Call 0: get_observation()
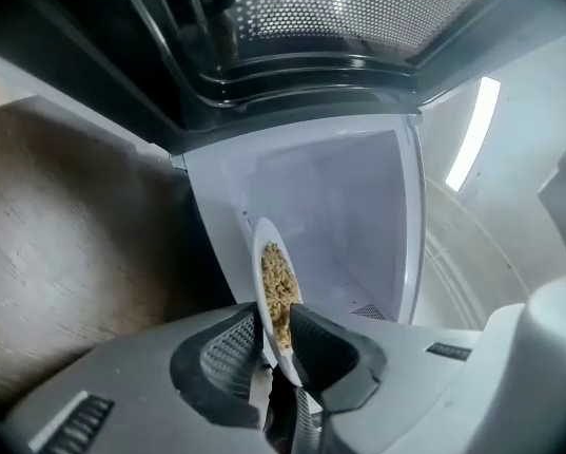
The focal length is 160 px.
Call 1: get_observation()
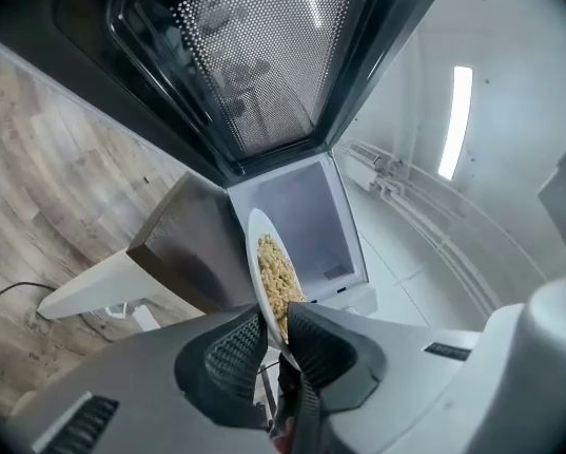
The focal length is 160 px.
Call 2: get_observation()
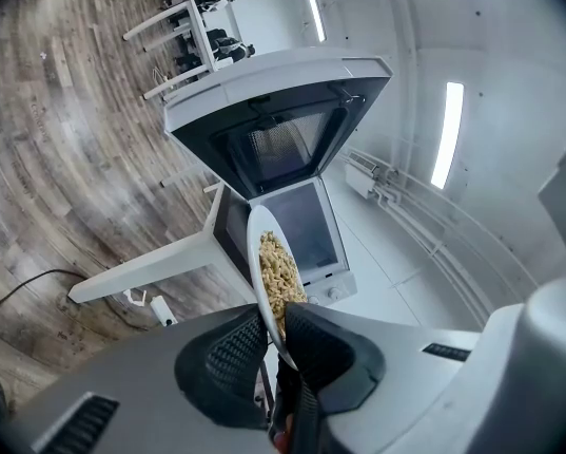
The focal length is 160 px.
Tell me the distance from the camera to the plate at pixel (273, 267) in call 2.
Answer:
12.8cm
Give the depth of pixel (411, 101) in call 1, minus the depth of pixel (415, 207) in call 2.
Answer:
-75.4cm
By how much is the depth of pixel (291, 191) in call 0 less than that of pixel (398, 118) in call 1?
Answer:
155.4cm
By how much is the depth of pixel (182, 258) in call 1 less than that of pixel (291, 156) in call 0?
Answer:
19.3cm
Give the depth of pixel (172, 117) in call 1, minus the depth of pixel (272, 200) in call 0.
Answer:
-29.6cm
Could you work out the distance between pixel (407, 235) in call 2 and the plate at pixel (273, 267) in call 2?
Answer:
328.0cm
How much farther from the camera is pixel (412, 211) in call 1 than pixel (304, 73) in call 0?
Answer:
198.6cm
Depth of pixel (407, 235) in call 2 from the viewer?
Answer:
248.7cm
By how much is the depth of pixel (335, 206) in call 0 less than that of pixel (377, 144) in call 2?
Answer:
253.0cm
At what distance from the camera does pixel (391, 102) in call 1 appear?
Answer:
202.2cm
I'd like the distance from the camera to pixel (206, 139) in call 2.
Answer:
14.0cm
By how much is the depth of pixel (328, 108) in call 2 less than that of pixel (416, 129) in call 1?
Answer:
165.6cm
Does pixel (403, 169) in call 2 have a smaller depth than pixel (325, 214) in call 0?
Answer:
No
